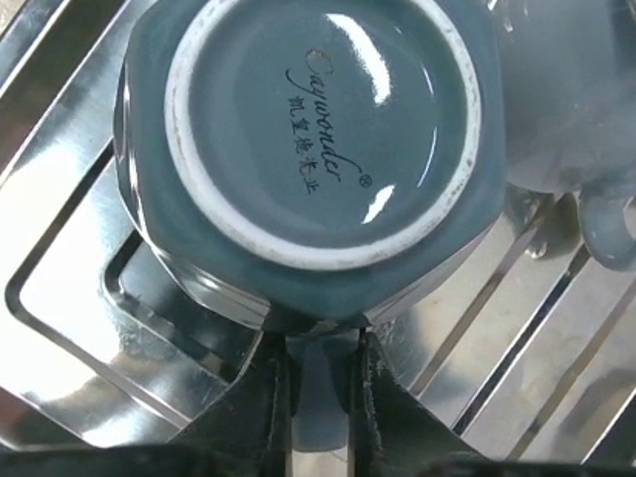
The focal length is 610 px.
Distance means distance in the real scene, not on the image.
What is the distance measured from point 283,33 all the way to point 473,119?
1.31 inches

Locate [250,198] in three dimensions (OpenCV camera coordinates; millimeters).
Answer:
(-10, -6, 96)

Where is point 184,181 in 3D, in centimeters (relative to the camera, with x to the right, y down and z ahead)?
(-2.0, -0.8, 9.2)

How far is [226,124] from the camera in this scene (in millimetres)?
97

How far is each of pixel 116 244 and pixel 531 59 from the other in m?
0.14

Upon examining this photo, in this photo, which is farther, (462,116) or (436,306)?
(436,306)

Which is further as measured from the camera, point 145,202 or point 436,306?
point 436,306

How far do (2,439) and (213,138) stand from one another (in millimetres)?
147

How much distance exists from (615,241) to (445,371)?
6.9cm

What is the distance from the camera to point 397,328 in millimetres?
206

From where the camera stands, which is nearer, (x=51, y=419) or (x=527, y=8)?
(x=527, y=8)

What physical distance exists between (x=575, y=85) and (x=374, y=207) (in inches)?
3.14

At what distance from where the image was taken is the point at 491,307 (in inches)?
8.22

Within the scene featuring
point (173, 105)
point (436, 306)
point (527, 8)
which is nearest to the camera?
point (173, 105)

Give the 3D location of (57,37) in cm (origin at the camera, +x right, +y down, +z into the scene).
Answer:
(-8.0, -6.2, 19.1)

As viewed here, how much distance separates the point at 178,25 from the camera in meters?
0.10

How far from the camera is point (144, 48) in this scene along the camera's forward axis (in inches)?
3.78

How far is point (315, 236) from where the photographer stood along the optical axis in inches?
3.80

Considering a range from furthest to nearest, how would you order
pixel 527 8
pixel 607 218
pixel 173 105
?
1. pixel 607 218
2. pixel 527 8
3. pixel 173 105

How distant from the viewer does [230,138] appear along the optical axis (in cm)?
9.7

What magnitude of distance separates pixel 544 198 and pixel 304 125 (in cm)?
13.7

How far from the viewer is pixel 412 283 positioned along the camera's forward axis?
10.4 cm

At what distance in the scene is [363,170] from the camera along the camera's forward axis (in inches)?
3.90
